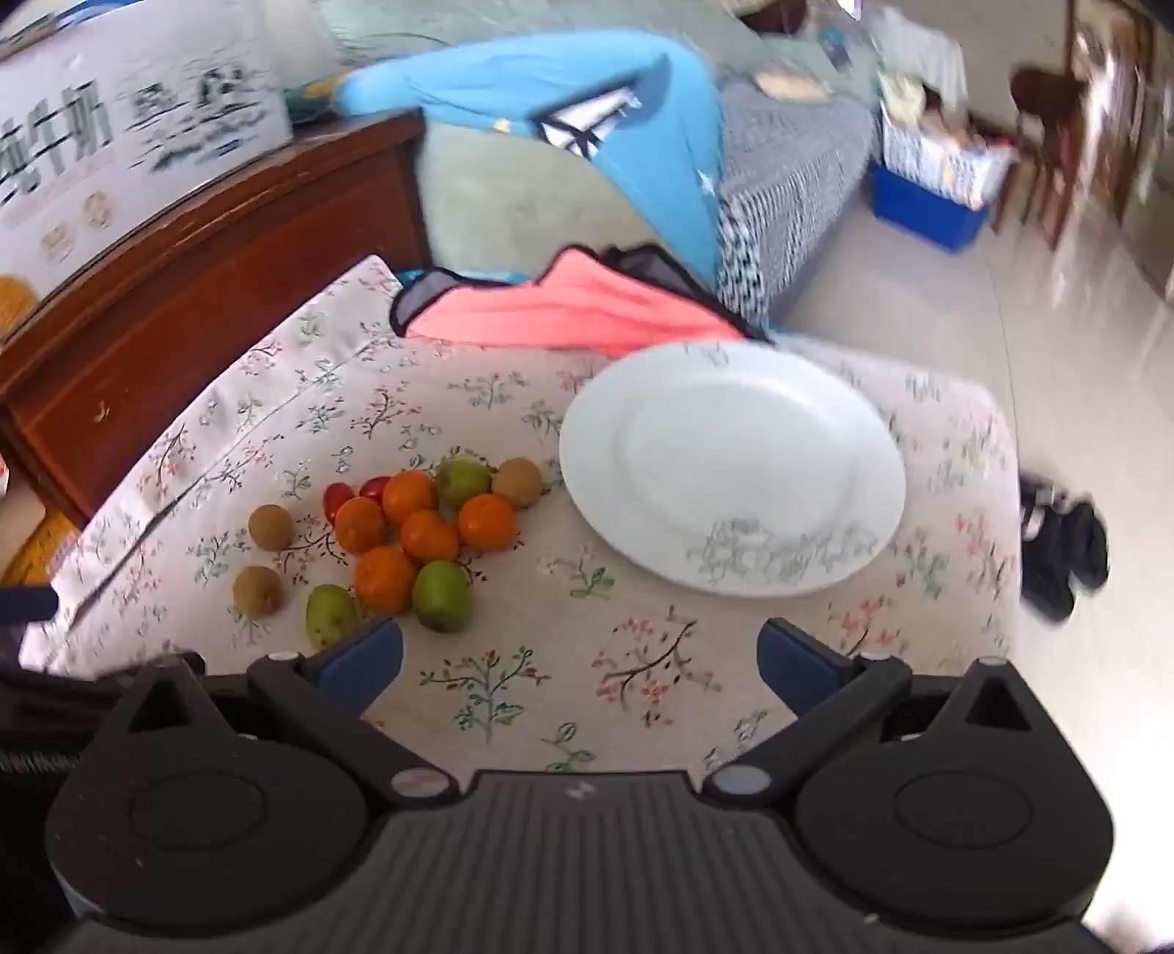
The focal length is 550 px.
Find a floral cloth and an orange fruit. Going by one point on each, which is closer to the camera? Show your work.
Floral cloth: pixel (585, 660), depth ≈ 23.7 cm
Orange fruit: pixel (486, 521), depth ≈ 26.8 cm
Comparison: 23.7 < 26.8
Answer: floral cloth
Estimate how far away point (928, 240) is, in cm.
132.0
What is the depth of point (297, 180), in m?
0.357
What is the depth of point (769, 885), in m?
0.039
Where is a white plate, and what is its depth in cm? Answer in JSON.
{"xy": [731, 468], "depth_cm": 30.6}
